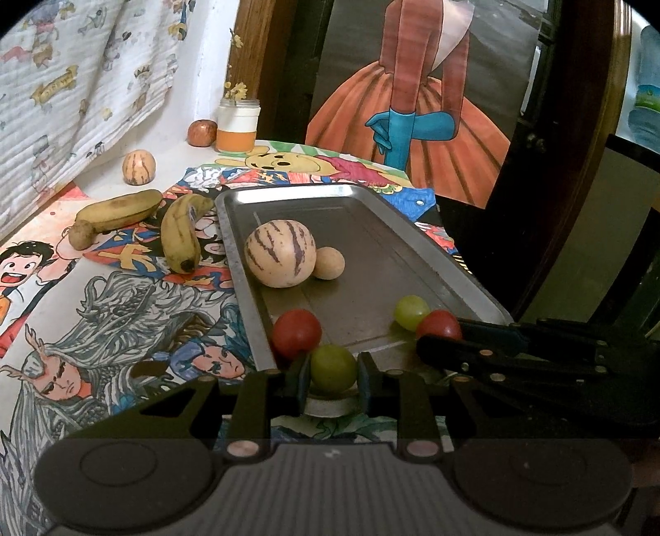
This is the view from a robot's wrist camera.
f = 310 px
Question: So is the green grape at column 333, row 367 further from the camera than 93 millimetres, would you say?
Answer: yes

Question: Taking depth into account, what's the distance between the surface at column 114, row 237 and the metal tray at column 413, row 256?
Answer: The distance is about 303 millimetres.

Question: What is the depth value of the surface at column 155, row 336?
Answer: About 168 millimetres.

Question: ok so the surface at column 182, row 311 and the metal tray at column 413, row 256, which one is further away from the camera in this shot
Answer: That would be the metal tray at column 413, row 256.

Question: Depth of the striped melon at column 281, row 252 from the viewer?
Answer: Estimated at 205 millimetres.

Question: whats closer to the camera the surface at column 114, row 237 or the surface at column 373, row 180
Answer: That would be the surface at column 114, row 237.

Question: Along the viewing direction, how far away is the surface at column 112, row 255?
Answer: It's about 216 millimetres away.

